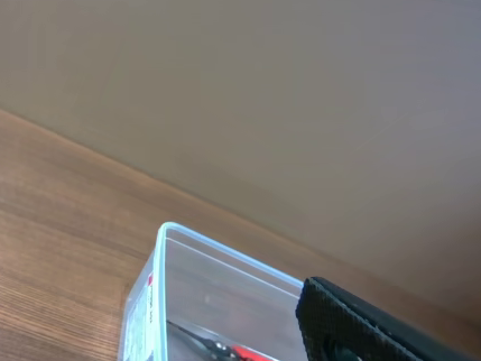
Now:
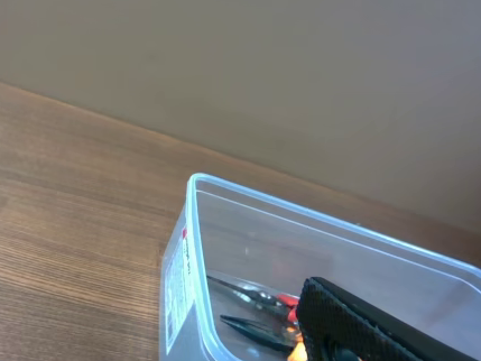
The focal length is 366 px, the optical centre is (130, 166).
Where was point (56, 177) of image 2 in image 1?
[32, 206]
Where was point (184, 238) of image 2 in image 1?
[149, 285]
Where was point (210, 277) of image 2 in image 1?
[170, 323]
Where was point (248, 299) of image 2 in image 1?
[204, 348]
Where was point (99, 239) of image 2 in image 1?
[67, 274]
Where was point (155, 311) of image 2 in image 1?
[114, 353]
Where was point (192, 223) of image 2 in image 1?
[158, 271]
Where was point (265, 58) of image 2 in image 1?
[243, 113]
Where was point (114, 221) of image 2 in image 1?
[84, 257]
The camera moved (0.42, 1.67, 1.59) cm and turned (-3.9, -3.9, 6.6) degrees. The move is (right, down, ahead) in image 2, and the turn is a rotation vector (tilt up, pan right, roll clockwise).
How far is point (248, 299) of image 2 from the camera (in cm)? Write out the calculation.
Match in image 1: (204, 348)
Lens distortion: small
Without the rotation = (204, 348) rotated by (3.9, 3.9, -6.6) degrees = (247, 310)
Parallax in y = 310 - 299 = 11 px
Pixels from centre = 310 - 166 = 144 px
Depth = (focal length * move down - pixels from centre * move ahead) / parallax = (366 * 1.67 - 144 * 1.59) / 11 = (611.22 - 228.96) / 11 = 382.26 / 11 = 34.8 cm
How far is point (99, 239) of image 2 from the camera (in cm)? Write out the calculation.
Match in image 1: (67, 274)
Lens distortion: small
Without the rotation = (67, 274) rotated by (3.9, 3.9, -6.6) degrees = (104, 252)
Parallax in y = 252 - 239 = 13 px
Pixels from centre = 252 - 166 = 86 px
Depth = (focal length * move down - pixels from centre * move ahead) / parallax = (366 * 1.67 - 86 * 1.59) / 13 = (611.22 - 136.74) / 13 = 474.48 / 13 = 36.5 cm
